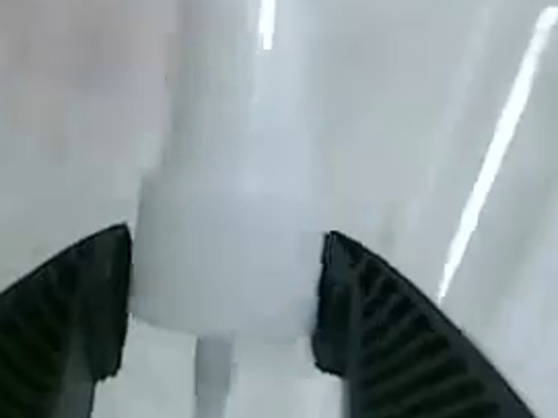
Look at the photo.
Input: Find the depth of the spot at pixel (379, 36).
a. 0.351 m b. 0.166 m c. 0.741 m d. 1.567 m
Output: b
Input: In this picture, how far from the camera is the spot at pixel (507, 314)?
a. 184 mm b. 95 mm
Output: a
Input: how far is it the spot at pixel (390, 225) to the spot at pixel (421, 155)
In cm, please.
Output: 1.5 cm
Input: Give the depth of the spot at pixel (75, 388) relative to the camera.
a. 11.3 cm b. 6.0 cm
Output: a
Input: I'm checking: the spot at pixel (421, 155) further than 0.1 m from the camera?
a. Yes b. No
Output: a
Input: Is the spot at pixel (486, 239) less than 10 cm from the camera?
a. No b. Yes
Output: a
